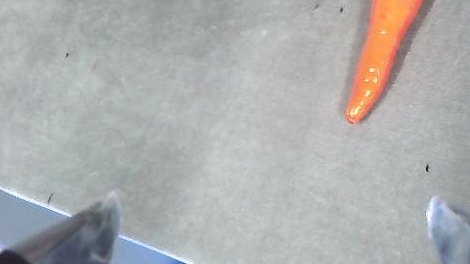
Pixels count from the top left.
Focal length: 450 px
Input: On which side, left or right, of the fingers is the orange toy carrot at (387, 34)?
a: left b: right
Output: b: right
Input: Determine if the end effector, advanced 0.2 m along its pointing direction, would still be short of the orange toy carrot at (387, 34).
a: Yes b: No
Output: a: Yes
